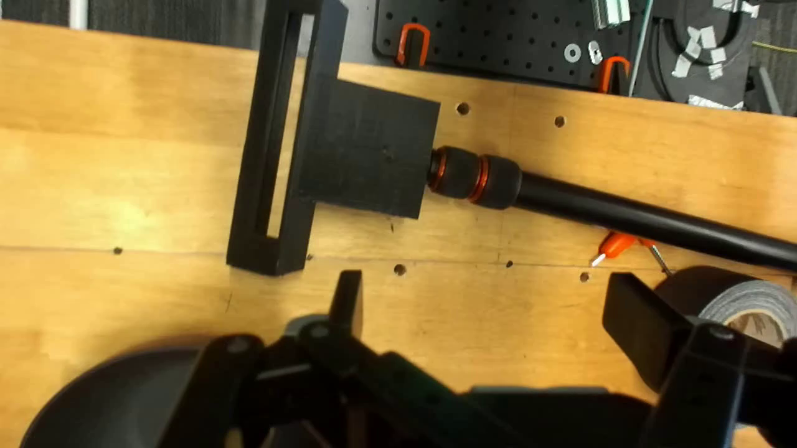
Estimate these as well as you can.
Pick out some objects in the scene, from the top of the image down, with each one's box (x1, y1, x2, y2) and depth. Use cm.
- black perforated board: [374, 0, 641, 89]; 48.0 cm
- black rectangular bracket: [227, 0, 439, 276]; 28.9 cm
- metal washer: [564, 43, 582, 63]; 48.6 cm
- orange clamp: [600, 56, 631, 93]; 49.0 cm
- black telescopic pole: [430, 147, 797, 272]; 30.3 cm
- orange screwdriver: [590, 232, 672, 276]; 37.7 cm
- gray tape roll: [655, 266, 797, 345]; 36.1 cm

